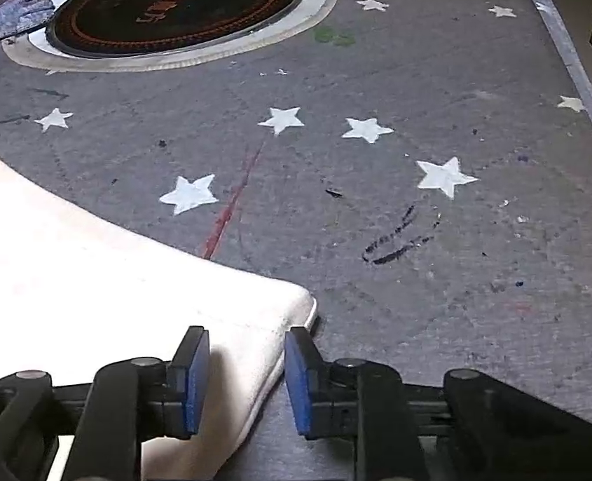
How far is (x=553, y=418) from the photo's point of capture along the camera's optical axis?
2.87 inches

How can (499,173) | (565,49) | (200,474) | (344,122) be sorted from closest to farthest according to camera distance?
(200,474), (499,173), (344,122), (565,49)

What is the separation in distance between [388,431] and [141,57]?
1.109ft

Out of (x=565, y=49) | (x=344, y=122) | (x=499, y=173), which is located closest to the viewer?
(x=499, y=173)

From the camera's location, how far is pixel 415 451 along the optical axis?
2.67 inches

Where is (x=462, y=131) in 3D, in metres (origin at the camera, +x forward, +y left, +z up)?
(0.272, -0.093, 0.059)

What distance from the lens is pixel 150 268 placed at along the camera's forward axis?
202mm

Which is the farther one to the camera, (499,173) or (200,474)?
(499,173)

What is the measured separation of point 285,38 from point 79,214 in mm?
202

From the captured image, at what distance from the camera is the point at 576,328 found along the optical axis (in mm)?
188

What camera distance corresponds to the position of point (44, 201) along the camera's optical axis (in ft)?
0.759

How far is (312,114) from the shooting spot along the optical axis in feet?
0.926

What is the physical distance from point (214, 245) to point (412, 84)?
0.550ft

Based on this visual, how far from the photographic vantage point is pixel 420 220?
22.8 cm

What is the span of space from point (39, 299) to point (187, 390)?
0.413 ft

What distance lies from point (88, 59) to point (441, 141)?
10.17 inches

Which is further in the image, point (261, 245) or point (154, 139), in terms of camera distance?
point (154, 139)

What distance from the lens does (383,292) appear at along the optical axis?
203 millimetres

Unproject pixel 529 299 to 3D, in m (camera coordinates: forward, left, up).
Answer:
(0.198, -0.096, -0.025)

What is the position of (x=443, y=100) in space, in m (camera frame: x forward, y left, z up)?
(0.293, -0.089, 0.081)

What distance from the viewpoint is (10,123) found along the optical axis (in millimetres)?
289

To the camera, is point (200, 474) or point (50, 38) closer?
point (200, 474)

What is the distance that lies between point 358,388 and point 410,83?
0.254 m
